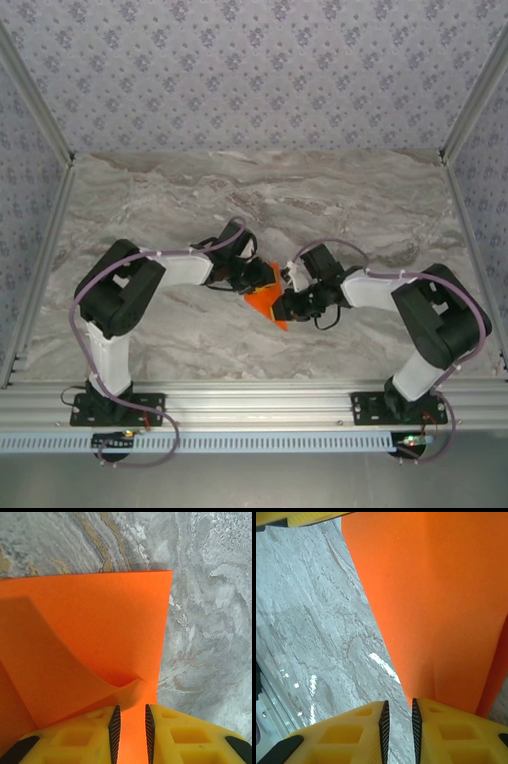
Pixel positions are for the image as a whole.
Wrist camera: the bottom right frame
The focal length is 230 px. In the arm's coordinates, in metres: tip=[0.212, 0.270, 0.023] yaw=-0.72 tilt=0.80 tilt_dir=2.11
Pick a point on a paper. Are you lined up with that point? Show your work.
Paper: pixel (463, 588)
Where the gripper would land if lowered straight down: (419, 698)
Gap right in the picture ≈ 0.020 m
Gap up in the picture ≈ 0.050 m
Picture right, in the arm's axes = (cos(yaw), sin(yaw)) = (cos(-0.72), sin(-0.72)) = (0.752, -0.659)
Picture up, in the arm's axes = (-sin(yaw), cos(yaw)) = (0.659, 0.752)
Move = gap right × picture right + gap up × picture up = 0.020 × (0.752, -0.659) + 0.050 × (0.659, 0.752) = (0.048, 0.024) m
Goal = tip + move = (0.212, 0.270) + (0.048, 0.024) = (0.260, 0.294) m
Distance to move = √(0.048² + 0.024²) = 0.054 m
Lined up (within 0.02 m)? 0.054 ≥ 0.02, so no
